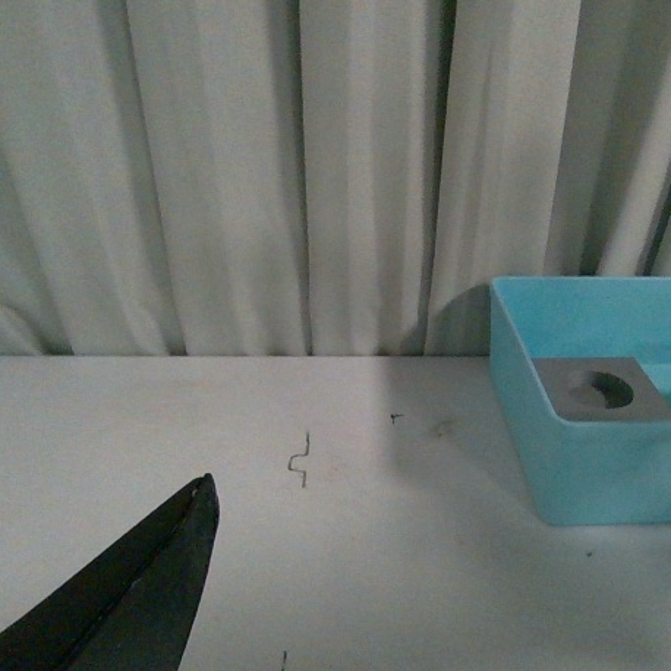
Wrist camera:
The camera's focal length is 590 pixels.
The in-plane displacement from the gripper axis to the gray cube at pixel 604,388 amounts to 16.0 cm to the right and 18.0 cm down.
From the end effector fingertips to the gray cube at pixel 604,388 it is 39.1 cm.
